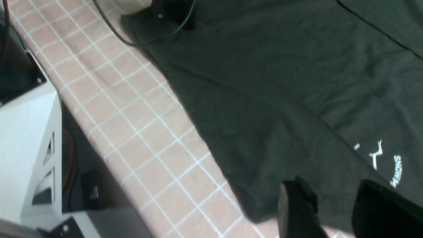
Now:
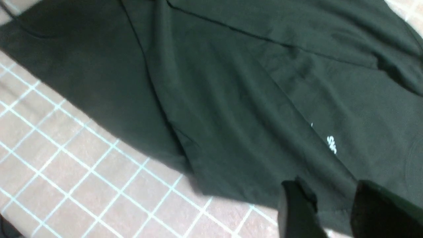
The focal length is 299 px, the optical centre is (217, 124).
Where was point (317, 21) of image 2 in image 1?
[399, 50]
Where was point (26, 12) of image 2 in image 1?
[149, 9]
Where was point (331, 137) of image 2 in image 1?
[399, 156]
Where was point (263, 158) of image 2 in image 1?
[327, 160]
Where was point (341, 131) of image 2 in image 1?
[409, 151]
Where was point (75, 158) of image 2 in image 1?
[165, 126]
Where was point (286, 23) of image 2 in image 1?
[368, 48]
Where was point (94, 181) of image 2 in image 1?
[177, 147]
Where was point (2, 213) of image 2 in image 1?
[101, 157]
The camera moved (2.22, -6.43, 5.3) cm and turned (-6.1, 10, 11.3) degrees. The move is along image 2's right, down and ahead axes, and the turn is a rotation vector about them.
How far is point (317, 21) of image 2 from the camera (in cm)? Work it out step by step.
Match in image 1: (399, 50)
Lens distortion: small
With the camera's turn undone = (399, 50) rotated by (6.1, -10, -11.3) degrees = (320, -5)
Disparity in y = -5 − 21 = -26 px
Pixels from centre = -5 − 124 = -129 px
Depth = (focal length × move down − pixels from centre × move ahead) / disparity = (299 × (-6.43) − (-129) × 5.3) / (-26) = (-1922.57 − (-683.7)) / (-26) = -1238.87 / (-26) = 47.6 cm
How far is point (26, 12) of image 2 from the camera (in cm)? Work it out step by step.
Match in image 1: (149, 9)
Lens distortion: small
With the camera's turn undone = (149, 9) rotated by (6.1, -10, -11.3) degrees = (59, -15)
Disparity in x = 59 − 26 = 33 px
Pixels from centre = 59 − 217 = -158 px
Depth = (focal length × move right − pixels from centre × move ahead) / disparity = (299 × 2.22 − (-158) × 5.3) / 33 = (663.78 − (-837.4)) / 33 = 1501.18 / 33 = 45.5 cm
